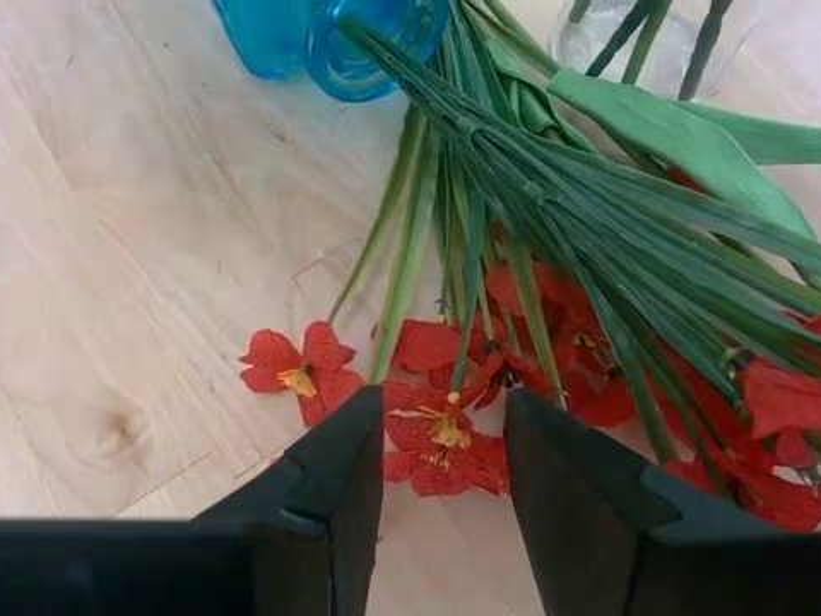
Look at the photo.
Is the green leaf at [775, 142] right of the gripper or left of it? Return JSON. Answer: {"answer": "right"}
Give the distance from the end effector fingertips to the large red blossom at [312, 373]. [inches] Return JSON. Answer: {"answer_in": 2.6}
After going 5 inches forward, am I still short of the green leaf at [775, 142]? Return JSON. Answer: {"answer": false}
